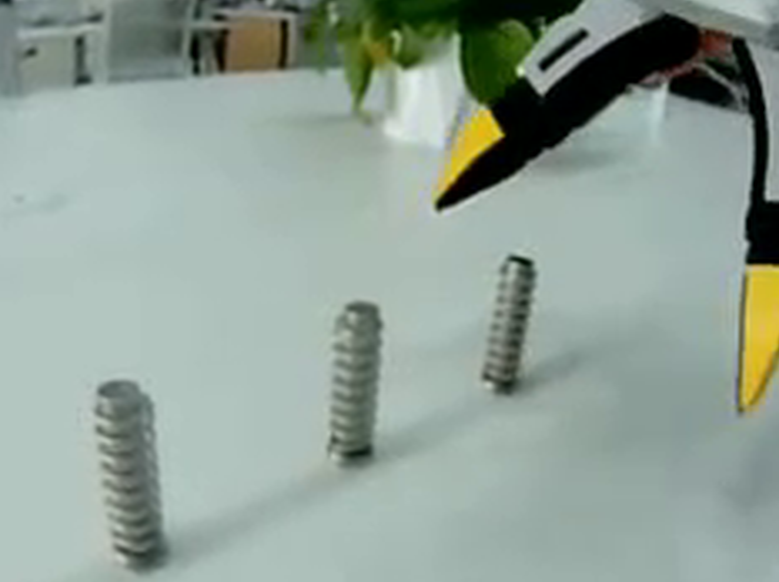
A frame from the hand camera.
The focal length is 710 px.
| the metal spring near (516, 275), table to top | 5.4 cm |
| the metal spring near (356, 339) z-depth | 22.4 cm |
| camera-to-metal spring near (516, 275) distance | 27.3 cm |
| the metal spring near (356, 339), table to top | 5.7 cm |
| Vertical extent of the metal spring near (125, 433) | 5.8 cm |
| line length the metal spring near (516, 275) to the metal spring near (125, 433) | 16.8 cm |
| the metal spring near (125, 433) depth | 17.4 cm |
